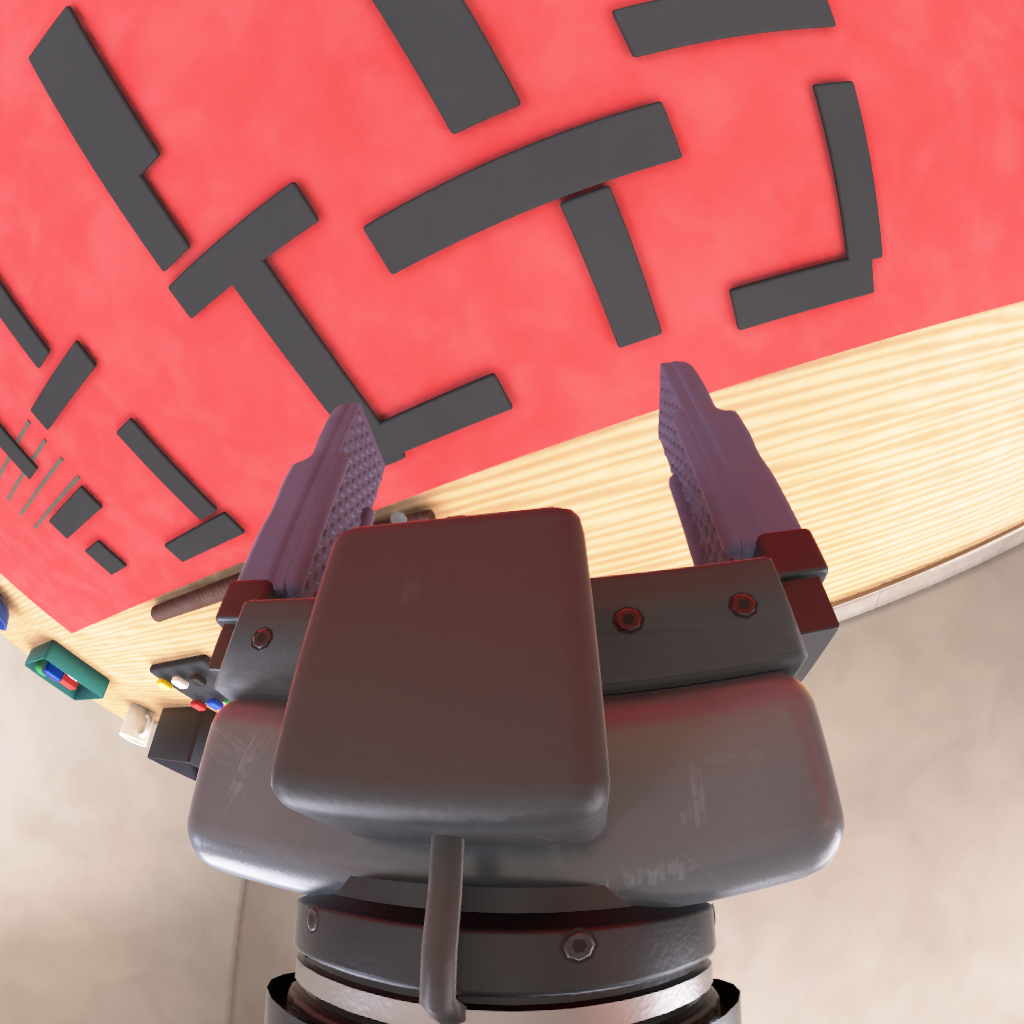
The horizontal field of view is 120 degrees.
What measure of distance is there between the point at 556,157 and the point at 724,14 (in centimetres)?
13.1

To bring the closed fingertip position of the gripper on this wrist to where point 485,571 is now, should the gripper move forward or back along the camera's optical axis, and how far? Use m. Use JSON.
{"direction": "back", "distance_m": 0.104}

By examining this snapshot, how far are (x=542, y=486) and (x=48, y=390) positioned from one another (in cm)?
46.2

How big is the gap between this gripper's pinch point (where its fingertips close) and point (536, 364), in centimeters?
16.7

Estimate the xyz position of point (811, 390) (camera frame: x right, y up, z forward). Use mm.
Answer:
(229, 93, 319)

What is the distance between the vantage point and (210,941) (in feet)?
5.916

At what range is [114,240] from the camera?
22.1cm

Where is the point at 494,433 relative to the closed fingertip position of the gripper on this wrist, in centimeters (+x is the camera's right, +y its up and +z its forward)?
(-1.3, 2.5, 19.2)

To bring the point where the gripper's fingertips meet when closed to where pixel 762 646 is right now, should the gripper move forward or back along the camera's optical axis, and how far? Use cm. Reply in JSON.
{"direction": "back", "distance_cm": 9.4}

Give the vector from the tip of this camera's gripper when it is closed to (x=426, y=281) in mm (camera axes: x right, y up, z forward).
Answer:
(-51, 107, 113)

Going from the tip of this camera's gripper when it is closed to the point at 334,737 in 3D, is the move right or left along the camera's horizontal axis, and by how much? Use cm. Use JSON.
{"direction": "left", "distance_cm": 1.6}

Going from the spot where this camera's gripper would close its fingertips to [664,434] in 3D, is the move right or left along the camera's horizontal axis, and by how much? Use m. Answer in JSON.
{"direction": "right", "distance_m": 0.048}

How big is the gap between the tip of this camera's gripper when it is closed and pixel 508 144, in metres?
0.174

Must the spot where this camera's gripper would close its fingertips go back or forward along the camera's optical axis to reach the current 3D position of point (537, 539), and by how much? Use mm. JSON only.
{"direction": "back", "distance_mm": 102}

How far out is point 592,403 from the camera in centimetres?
32.9

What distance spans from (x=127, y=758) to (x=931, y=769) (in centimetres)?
412.1

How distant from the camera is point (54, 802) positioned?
4.678ft

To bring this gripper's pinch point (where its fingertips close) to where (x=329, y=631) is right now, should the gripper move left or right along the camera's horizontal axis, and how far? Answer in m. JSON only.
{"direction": "left", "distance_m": 0.019}

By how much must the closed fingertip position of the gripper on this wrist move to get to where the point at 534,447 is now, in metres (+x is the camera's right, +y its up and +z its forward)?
(0.016, 0.016, 0.201)

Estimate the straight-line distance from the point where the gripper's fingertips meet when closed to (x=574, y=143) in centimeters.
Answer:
17.1
